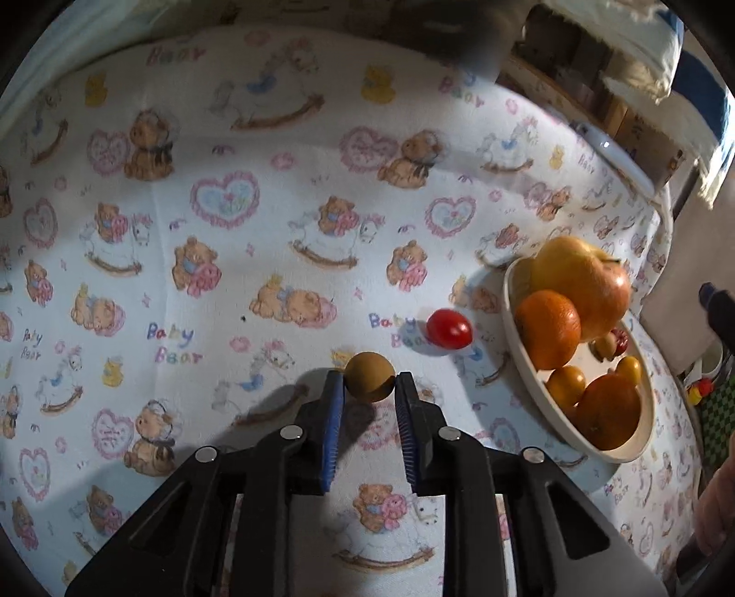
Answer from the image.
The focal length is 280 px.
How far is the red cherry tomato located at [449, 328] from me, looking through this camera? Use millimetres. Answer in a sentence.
The distance between the lens and the red cherry tomato located at [449, 328] is 152 mm.
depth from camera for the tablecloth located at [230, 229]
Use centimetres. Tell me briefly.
The tablecloth located at [230, 229] sits 13.1 cm from the camera.
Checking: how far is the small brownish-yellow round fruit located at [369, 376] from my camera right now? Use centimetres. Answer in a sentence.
In this image, the depth of the small brownish-yellow round fruit located at [369, 376] is roughly 11.6 cm.
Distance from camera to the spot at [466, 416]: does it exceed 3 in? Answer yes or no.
yes
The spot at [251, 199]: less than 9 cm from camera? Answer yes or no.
no
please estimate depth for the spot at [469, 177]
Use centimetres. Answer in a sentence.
The distance between the lens and the spot at [469, 177] is 14.3 cm.
